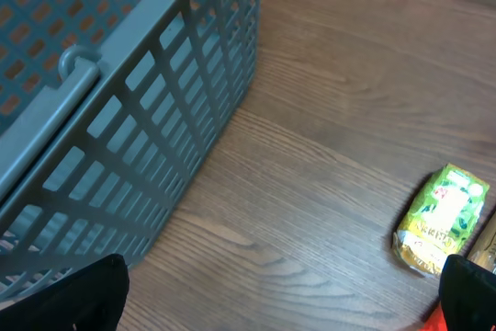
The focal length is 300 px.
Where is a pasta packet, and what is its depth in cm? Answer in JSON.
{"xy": [434, 233], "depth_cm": 34.5}
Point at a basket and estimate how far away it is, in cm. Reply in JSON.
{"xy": [95, 159], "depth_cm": 18.8}
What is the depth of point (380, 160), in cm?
41.6
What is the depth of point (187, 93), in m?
0.262
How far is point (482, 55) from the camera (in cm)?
48.0
